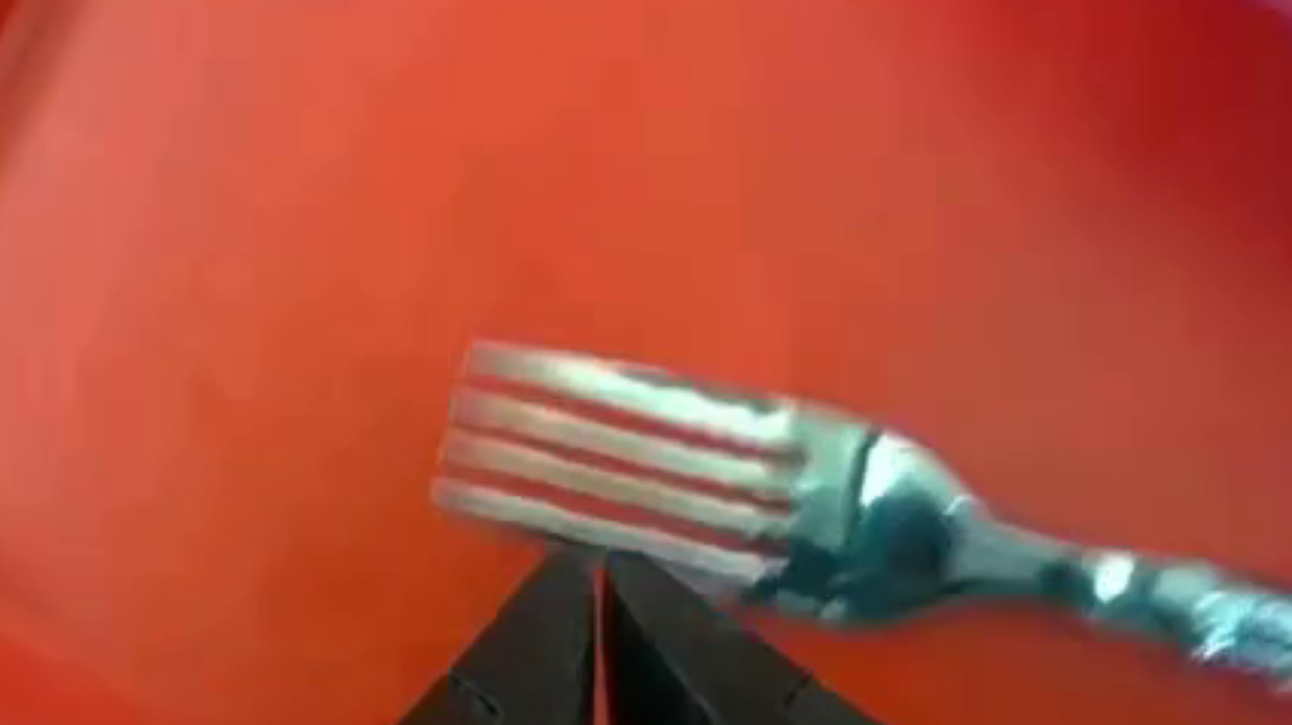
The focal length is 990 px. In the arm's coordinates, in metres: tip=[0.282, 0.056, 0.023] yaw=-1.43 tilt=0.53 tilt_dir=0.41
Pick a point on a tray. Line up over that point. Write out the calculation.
Tray: pixel (187, 135)
Going straight down, the gripper lands at: (617, 589)
Gap right in the picture ≈ -0.070 m
Gap up in the picture ≈ 0.076 m
Picture right, in the arm's axes = (cos(yaw), sin(yaw)) = (cos(-1.43), sin(-1.43)) = (0.140, -0.990)
Picture up, in the arm's axes = (-sin(yaw), cos(yaw)) = (0.990, 0.140)
Move = gap right · picture right + gap up · picture up = -0.070 · (0.140, -0.990) + 0.076 · (0.990, 0.140) = (0.065, 0.080) m
New position = tip + move = (0.282, 0.056) + (0.065, 0.080) = (0.347, 0.136) m
Distance to move = √(0.065² + 0.080²) = 0.103 m
Lined up before the move (within 0.02 m)? 0.103 ≥ 0.02, so no
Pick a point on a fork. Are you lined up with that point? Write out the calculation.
Fork: pixel (778, 498)
Going straight down, the gripper lands at: (617, 589)
Gap right in the picture ≈ 0.024 m
Gap up in the picture ≈ 0.014 m
Picture right, in the arm's axes = (cos(yaw), sin(yaw)) = (cos(-1.43), sin(-1.43)) = (0.140, -0.990)
Picture up, in the arm's axes = (-sin(yaw), cos(yaw)) = (0.990, 0.140)
Move = gap right · picture right + gap up · picture up = 0.024 · (0.140, -0.990) + 0.014 · (0.990, 0.140) = (0.017, -0.022) m
New position = tip + move = (0.282, 0.056) + (0.017, -0.022) = (0.299, 0.034) m
Distance to move = √(0.017² + (-0.022)²) = 0.028 m
Lined up (within 0.02 m)? 0.028 ≥ 0.02, so no
